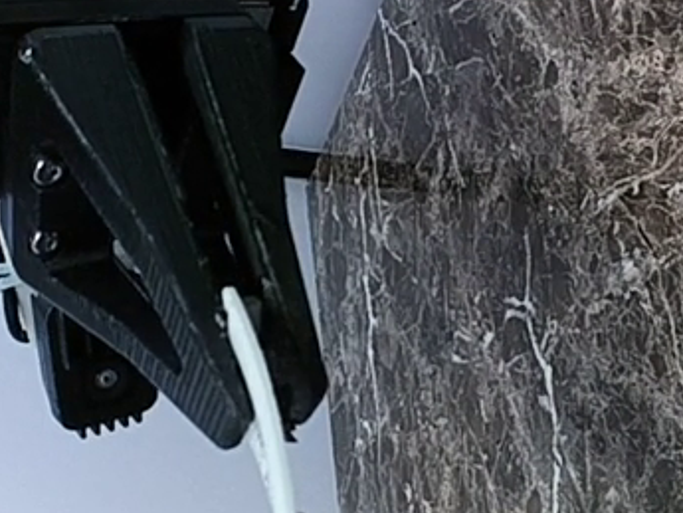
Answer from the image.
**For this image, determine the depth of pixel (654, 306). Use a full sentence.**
By my estimate, pixel (654, 306) is 29.2 cm from the camera.

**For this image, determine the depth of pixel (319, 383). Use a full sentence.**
By my estimate, pixel (319, 383) is 11.6 cm from the camera.

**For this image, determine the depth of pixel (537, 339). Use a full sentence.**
By my estimate, pixel (537, 339) is 37.9 cm from the camera.

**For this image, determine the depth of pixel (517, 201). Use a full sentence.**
By my estimate, pixel (517, 201) is 41.2 cm from the camera.

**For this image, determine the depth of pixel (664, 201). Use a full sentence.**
By my estimate, pixel (664, 201) is 29.0 cm from the camera.

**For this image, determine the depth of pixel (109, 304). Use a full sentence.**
By my estimate, pixel (109, 304) is 13.2 cm from the camera.

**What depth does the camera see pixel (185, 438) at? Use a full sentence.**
Pixel (185, 438) sits 70.3 cm from the camera.

